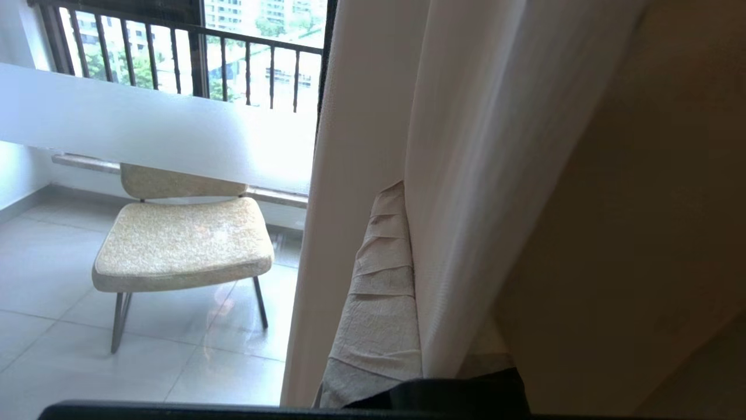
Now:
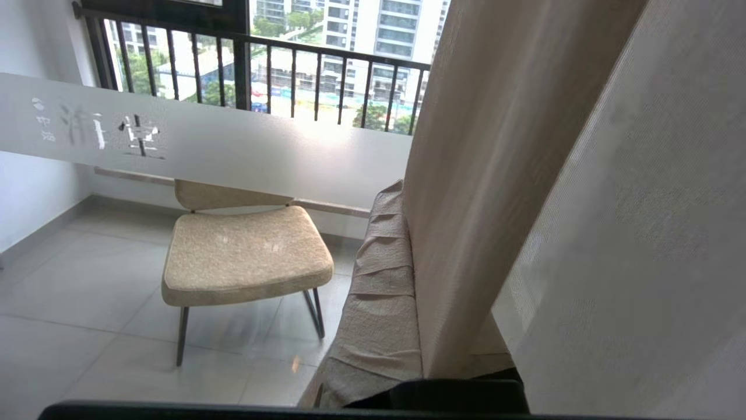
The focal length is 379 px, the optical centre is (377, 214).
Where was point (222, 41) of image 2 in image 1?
[177, 32]
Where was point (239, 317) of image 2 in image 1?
[184, 306]
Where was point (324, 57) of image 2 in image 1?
[277, 50]
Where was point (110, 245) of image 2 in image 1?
[63, 234]
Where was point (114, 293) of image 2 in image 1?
[60, 280]
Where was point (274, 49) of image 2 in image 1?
[228, 41]
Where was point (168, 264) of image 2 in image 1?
[102, 250]
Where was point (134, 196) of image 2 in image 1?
[94, 186]
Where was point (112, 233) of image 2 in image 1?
[67, 222]
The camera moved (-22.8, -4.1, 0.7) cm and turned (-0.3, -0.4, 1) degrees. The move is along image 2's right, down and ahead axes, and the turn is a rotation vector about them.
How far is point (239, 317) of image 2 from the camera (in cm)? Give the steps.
Match in image 1: (184, 306)
Lens distortion: small
With the camera's turn undone = (184, 306) rotated by (0.3, 0.4, -1) degrees = (189, 307)
Disparity in x = 189 - 239 = -50 px
Pixels from centre = 189 - 377 = -188 px
Depth = (focal length · move right - pixels from centre · move ahead) / disparity = (379 · (-22.8) - (-188) · 0.7) / (-50) = (-8641.2 - (-131.6)) / (-50) = -8509.6 / (-50) = 170.2 cm
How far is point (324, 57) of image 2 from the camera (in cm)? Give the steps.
Match in image 1: (277, 50)
Lens distortion: small
With the camera's turn undone = (277, 50) rotated by (0.3, 0.4, -1) degrees = (277, 50)
Disparity in x = 277 - 324 = -47 px
Pixels from centre = 277 - 377 = -100 px
Depth = (focal length · move right - pixels from centre · move ahead) / disparity = (379 · (-22.8) - (-100) · 0.7) / (-47) = (-8641.2 - (-70)) / (-47) = -8571.2 / (-47) = 182.4 cm
